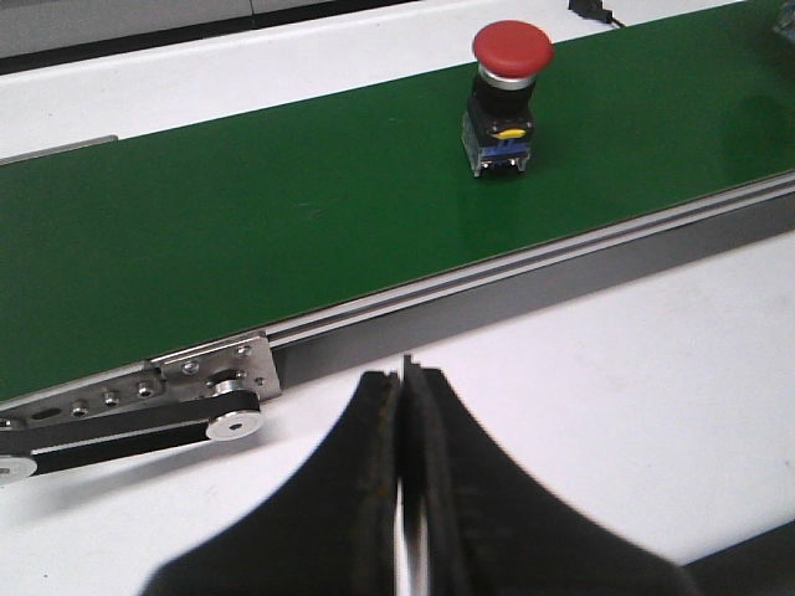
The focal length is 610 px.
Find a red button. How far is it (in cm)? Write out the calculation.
Pixel: (512, 49)
Opposite edges: (473, 49), (552, 49)
Span in pixels = 552 - 473 = 79 px
Actual span ≈ 3.6 cm
Distance = focal length * actual span / span in pixels = 610 * 3.6 / 79 = 27.8 cm
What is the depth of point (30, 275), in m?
0.303
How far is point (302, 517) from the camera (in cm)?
6.8
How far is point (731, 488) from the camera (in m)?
0.317
